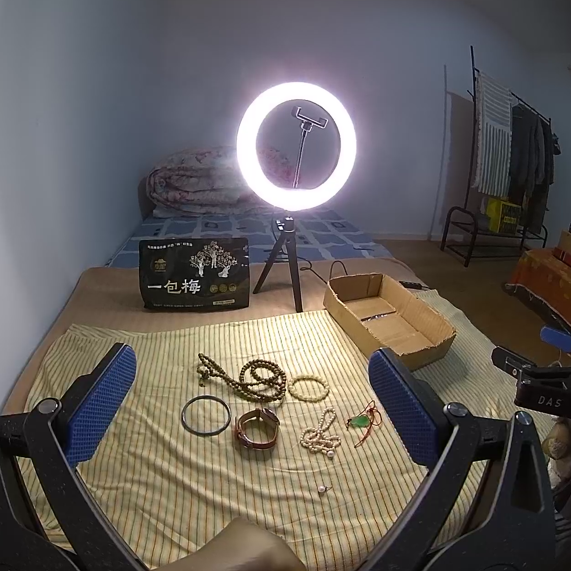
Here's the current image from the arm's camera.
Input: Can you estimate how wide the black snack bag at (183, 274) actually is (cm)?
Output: Best guess: 15.0 cm.
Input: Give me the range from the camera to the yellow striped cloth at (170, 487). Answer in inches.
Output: Looks like 9.7 in.
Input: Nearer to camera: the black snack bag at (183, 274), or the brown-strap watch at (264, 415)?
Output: The nearer one is the brown-strap watch.
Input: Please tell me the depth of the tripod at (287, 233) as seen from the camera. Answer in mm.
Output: I'd say 586 mm.
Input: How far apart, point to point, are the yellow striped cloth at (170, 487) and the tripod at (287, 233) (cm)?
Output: Around 50.4 cm.
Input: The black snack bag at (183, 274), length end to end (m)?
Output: I'd guess 0.233 m.
